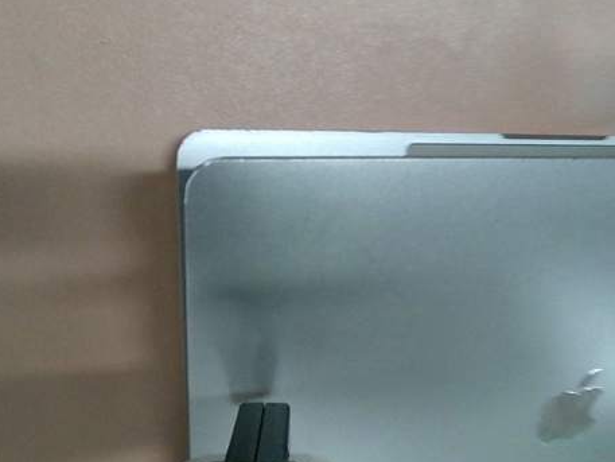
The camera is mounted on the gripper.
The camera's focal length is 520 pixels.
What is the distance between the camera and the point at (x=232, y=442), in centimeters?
13.5 centimeters

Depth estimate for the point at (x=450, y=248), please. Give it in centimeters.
21.2 centimeters

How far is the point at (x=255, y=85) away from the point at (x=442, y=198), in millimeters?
84 millimeters

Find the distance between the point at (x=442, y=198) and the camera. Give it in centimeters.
20.6 centimeters

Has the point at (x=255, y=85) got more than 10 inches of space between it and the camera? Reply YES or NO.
NO

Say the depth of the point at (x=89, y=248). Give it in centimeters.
17.8 centimeters

